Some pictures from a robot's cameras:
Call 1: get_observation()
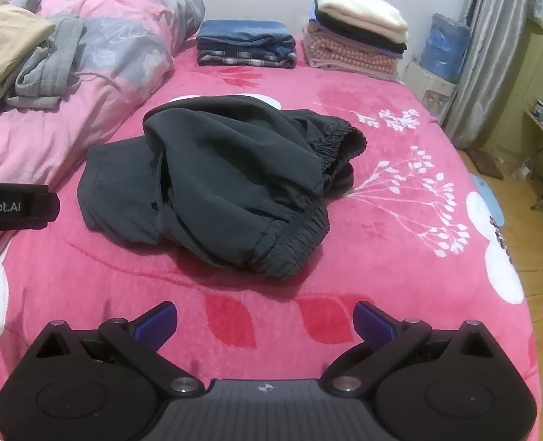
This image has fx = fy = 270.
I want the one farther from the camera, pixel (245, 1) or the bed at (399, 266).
Pixel (245, 1).

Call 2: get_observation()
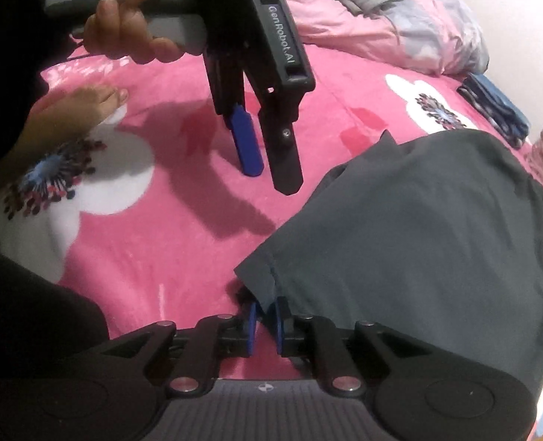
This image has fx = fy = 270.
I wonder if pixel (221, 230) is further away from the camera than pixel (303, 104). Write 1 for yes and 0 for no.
0

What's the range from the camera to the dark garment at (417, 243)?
~21.2 centimetres.

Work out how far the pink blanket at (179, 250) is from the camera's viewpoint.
~18.8 centimetres.

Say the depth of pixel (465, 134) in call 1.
~134.2 centimetres.

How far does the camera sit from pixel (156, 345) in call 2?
~7.0 centimetres.

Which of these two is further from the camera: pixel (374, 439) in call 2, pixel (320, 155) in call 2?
Pixel (320, 155) in call 2.

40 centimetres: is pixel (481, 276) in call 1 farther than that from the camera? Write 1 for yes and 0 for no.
0

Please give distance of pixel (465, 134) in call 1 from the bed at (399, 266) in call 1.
~160.2 centimetres.

